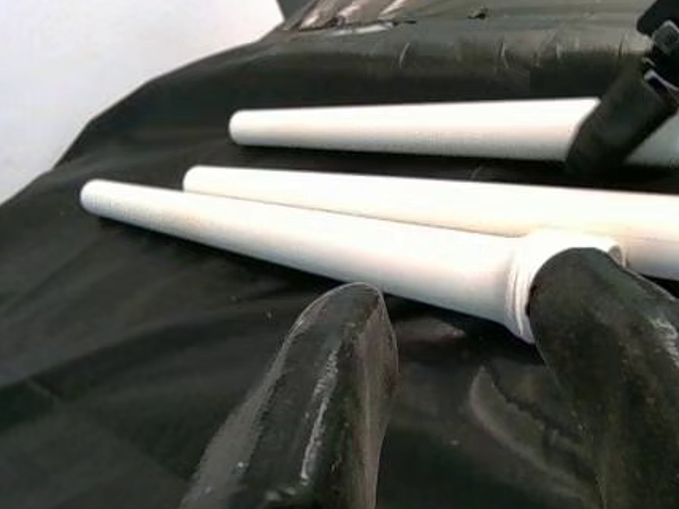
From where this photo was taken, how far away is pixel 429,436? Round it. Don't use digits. Twenty-nine centimetres
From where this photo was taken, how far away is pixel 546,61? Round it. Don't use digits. Forty-six centimetres
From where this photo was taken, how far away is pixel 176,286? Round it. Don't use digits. Forty-four centimetres
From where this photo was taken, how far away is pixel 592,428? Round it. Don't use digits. Eight centimetres
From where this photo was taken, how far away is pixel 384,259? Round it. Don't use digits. Thirty-five centimetres
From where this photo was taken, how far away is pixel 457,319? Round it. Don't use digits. Thirty-three centimetres
